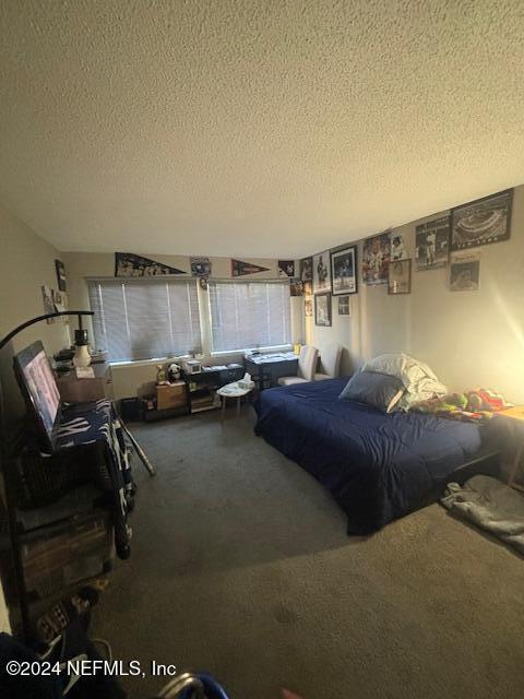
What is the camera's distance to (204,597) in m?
1.45

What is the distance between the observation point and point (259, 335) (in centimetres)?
475

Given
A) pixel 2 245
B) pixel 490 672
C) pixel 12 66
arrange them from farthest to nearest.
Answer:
pixel 2 245, pixel 490 672, pixel 12 66

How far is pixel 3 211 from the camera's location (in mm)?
1913

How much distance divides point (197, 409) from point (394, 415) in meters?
2.67

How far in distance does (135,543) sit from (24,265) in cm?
220

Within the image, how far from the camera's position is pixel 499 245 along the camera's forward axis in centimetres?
229

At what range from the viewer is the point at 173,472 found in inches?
102

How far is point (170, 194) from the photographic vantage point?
77.2 inches

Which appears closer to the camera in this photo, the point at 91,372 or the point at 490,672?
the point at 490,672

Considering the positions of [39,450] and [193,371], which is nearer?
[39,450]

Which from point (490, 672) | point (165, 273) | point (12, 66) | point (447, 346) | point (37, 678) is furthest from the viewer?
point (165, 273)

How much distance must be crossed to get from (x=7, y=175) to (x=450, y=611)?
10.6 feet

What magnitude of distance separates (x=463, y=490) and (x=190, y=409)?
3197 mm

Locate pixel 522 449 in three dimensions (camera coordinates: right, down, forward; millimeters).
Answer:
(1887, 724, 2018)

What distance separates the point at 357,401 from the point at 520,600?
1619mm

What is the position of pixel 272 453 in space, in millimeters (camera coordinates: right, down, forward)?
(106, 1061, 2834)

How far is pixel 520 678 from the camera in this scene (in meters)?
1.09

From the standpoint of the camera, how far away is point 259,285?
183 inches

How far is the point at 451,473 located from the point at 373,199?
2175mm

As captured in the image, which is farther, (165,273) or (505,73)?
(165,273)

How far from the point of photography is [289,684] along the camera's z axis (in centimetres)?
110

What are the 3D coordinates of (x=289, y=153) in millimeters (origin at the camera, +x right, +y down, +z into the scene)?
(149, -1048, 1488)
